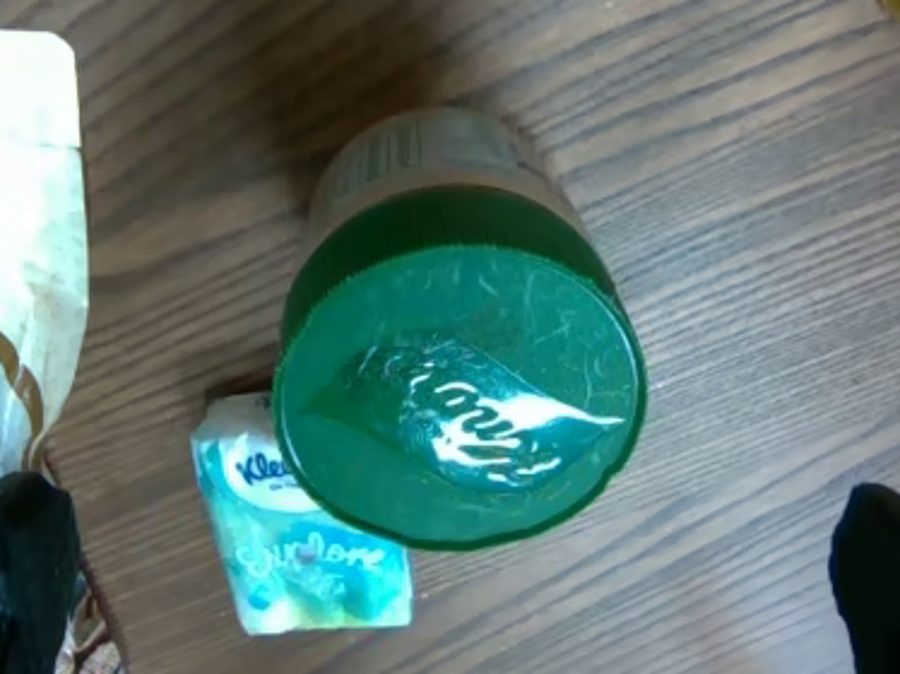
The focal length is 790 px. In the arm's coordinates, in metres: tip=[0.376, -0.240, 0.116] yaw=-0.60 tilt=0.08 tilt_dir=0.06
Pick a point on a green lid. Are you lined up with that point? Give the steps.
Green lid: pixel (458, 381)
Going straight down, the gripper lands at: (423, 354)
Error right in the image ≈ 0.006 m
Error up in the image ≈ -0.005 m
Image right, in the arm's axes = (cos(yaw), sin(yaw)) = (cos(-0.60), sin(-0.60)) = (0.825, -0.565)
Image up, in the arm's axes = (-sin(yaw), cos(yaw)) = (0.565, 0.825)
Move = error right × image right + error up × image up = 0.006 × (0.825, -0.565) + (-0.005) × (0.565, 0.825) = (0.002, -0.008) m
New position = tip + move = (0.376, -0.240) + (0.002, -0.008) = (0.378, -0.248) m
Length of the move = √(0.002² + (-0.008)²) = 0.008 m
Lined up (within 0.02 m)? 0.008 < 0.02, so yes
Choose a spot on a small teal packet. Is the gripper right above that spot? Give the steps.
Small teal packet: pixel (321, 576)
Going straight down, the gripper lands at: (423, 354)
Error right in the image ≈ -0.027 m
Error up in the image ≈ -0.111 m
Image right, in the arm's axes = (cos(yaw), sin(yaw)) = (cos(-0.60), sin(-0.60)) = (0.825, -0.565)
Image up, in the arm's axes = (-sin(yaw), cos(yaw)) = (0.565, 0.825)
Move = error right × image right + error up × image up = -0.027 × (0.825, -0.565) + (-0.111) × (0.565, 0.825) = (-0.085, -0.076) m
New position = tip + move = (0.376, -0.240) + (-0.085, -0.076) = (0.291, -0.316) m
Length of the move = √((-0.085)² + (-0.076)²) = 0.114 m
Lined up (within 0.02 m)? 0.114 ≥ 0.02, so no
